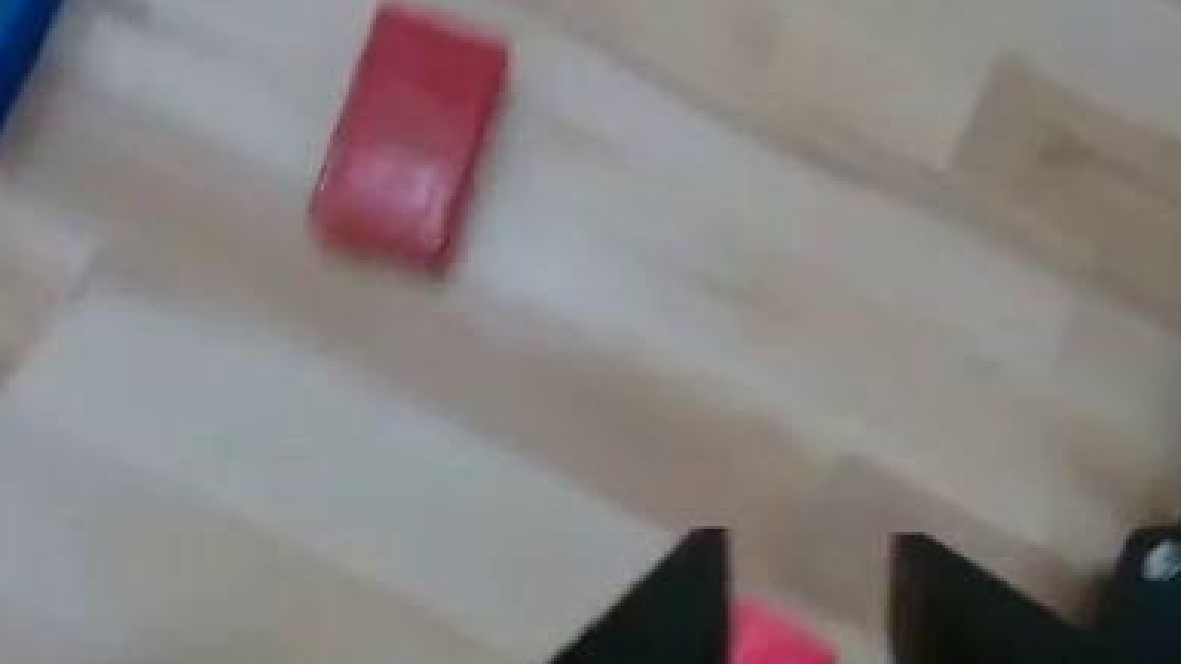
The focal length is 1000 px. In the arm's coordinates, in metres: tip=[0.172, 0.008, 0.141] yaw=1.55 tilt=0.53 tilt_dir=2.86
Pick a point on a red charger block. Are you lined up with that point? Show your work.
Red charger block: pixel (396, 182)
Where the gripper would land: (669, 561)
Offset right in the image ~ -0.072 m
Offset up in the image ~ 0.096 m
Image right, in the arm's axes = (cos(yaw), sin(yaw)) = (cos(1.55), sin(1.55)) = (0.021, 1.000)
Image up, in the arm's axes = (-sin(yaw), cos(yaw)) = (-1.000, 0.021)
Move = offset right * image right + offset up * image up = -0.072 * (0.021, 1.000) + 0.096 * (-1.000, 0.021) = (-0.098, -0.070) m
Target = tip + move = (0.172, 0.008) + (-0.098, -0.070) = (0.074, -0.062) m
Distance to move = sqrt((-0.098)**2 + (-0.070)**2) = 0.120 m
Lined up (within 0.02 m)? 0.120 >= 0.02, so no
